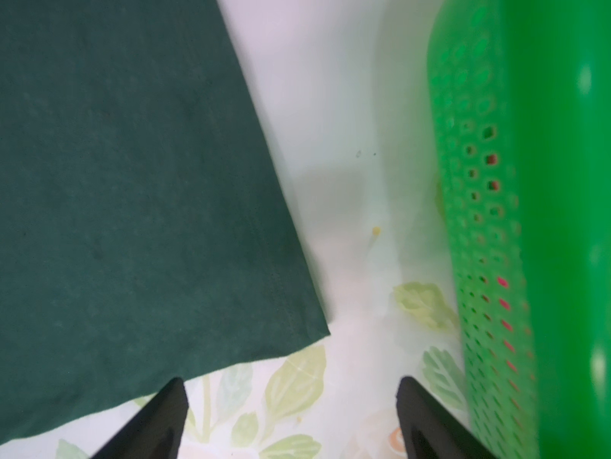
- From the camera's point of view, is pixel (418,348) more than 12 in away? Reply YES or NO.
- NO
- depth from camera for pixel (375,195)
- The depth is 136 mm.
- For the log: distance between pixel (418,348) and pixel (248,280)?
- Around 104 mm, point to point.
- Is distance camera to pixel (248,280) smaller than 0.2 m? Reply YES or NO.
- YES
